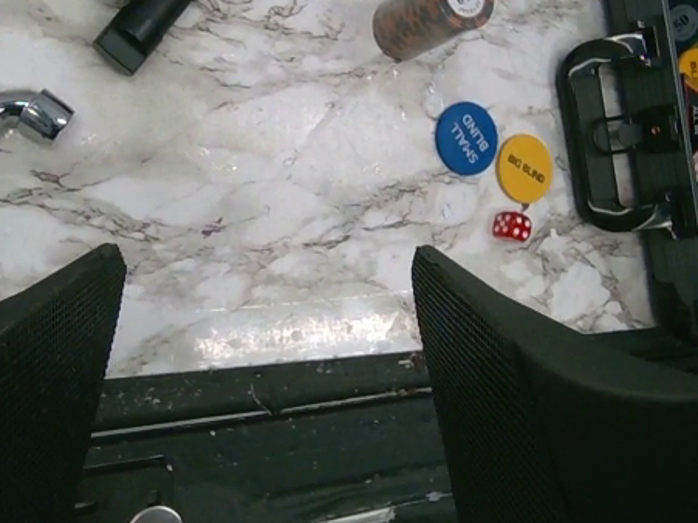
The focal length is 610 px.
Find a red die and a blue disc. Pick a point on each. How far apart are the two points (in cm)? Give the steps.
Red die: at (511, 225), depth ≈ 39.6 cm
Blue disc: at (466, 136), depth ≈ 39.9 cm
Gap in the image plane ≈ 6.4 cm
Depth gap = 39.9 - 39.6 = 0.3 cm
Total distance = √(gap in the image plane² + depth gap²) = √(6.4² + 0.3²) = 6.4 cm
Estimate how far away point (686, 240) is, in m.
0.423
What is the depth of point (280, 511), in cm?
33.8
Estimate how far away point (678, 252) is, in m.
0.430
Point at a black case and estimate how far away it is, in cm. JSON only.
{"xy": [697, 294], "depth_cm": 42.2}
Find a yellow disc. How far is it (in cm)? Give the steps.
Position in the image: (525, 166)
Edge pixels: (524, 135), (524, 203)
Apparent size = 203 - 135 = 68 px
Physical size ≈ 4.7 cm
Depth = focal length × physical size / apparent size = 610 × 4.7 / 68 = 42.2 cm
